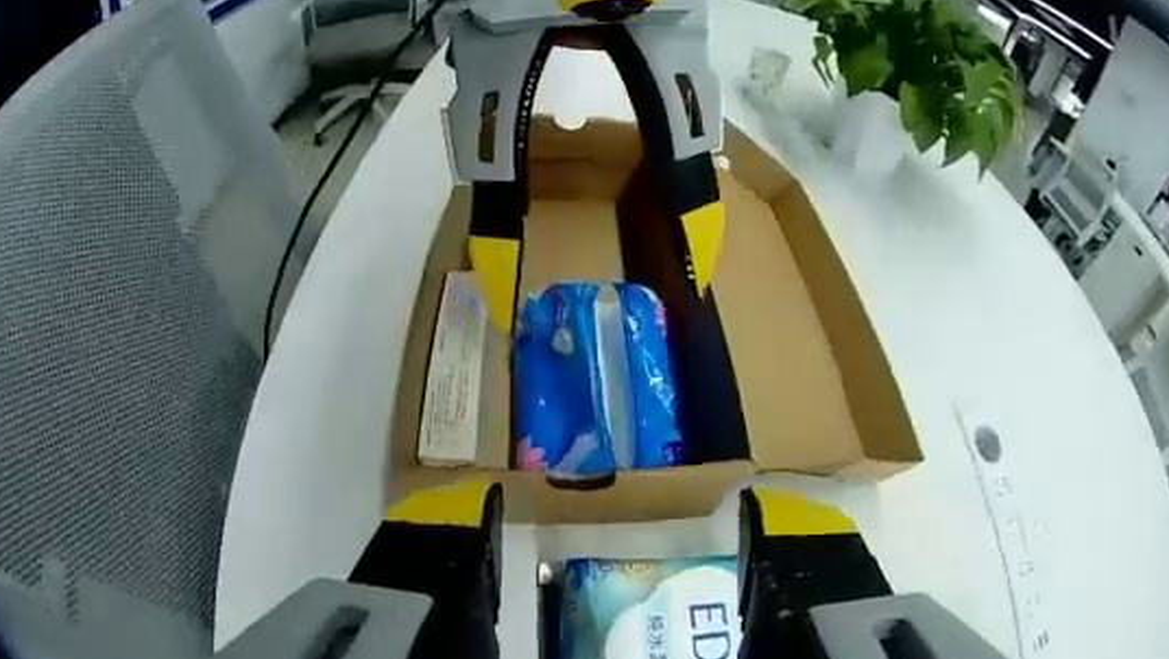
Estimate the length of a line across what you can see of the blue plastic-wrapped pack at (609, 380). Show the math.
Real size ≈ 9.1 cm
Endpoints: (518, 383), (672, 379)
Size in pixels = sqrt((672 - 518)^2 + (383 - 379)^2) = 154 px
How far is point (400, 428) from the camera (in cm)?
17.6
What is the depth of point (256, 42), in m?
1.34
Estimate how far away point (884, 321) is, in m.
0.39
